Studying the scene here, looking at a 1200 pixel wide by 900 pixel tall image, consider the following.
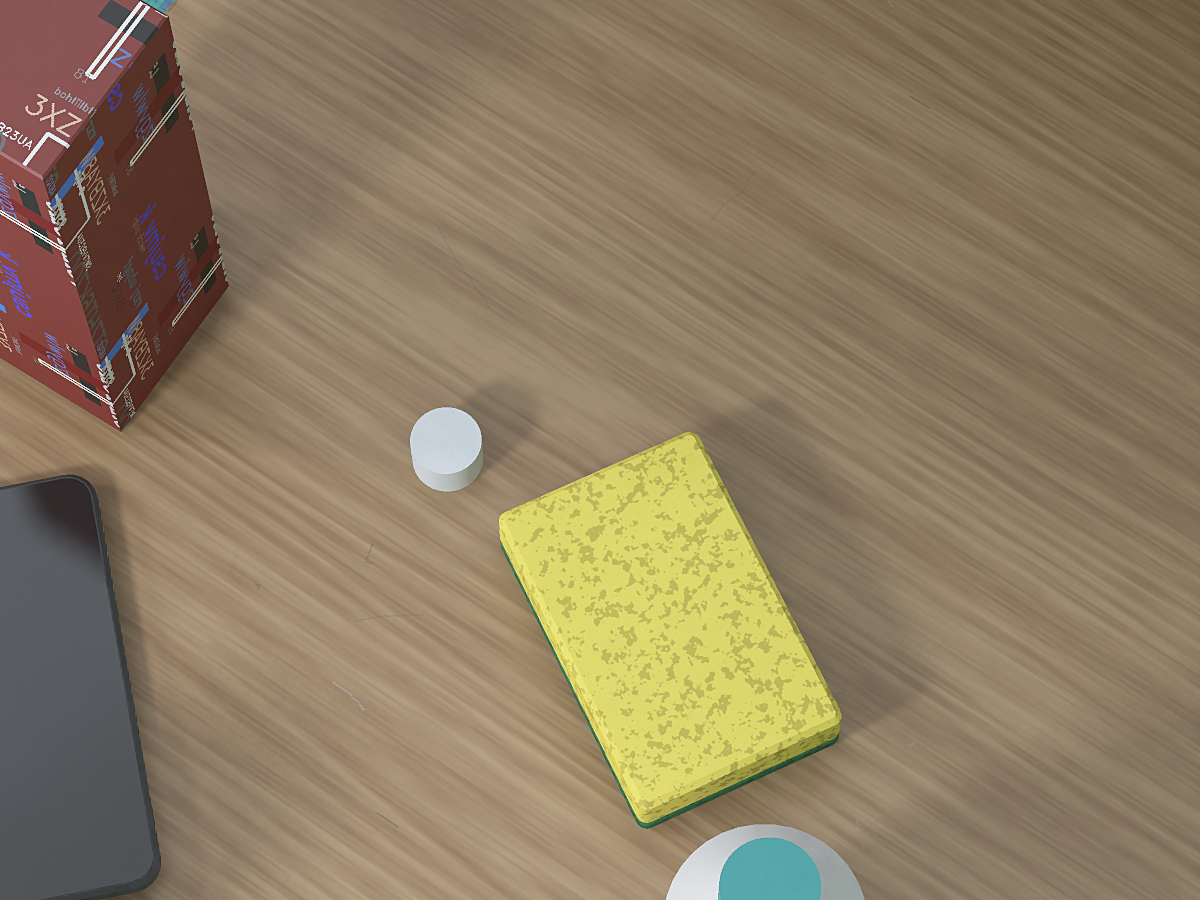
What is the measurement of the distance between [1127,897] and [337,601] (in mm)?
280

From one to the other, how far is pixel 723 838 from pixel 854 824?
0.371 ft

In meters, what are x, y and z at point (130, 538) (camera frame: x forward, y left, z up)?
(1.397, 0.159, -0.030)

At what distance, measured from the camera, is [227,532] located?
139.7 cm

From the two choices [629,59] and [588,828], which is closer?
[588,828]

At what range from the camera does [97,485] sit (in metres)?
1.404

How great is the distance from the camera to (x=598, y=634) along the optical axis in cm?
135.7

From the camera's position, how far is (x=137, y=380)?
1397mm

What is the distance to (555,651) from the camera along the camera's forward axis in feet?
4.501

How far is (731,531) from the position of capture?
4.494ft

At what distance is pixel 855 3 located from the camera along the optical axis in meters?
1.469

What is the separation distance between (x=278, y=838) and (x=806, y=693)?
0.591 feet

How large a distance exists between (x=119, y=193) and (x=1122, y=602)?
0.365 m

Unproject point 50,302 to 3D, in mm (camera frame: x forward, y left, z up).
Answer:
(1327, 177, 47)

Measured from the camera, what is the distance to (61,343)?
1.360 metres

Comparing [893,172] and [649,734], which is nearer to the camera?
[649,734]
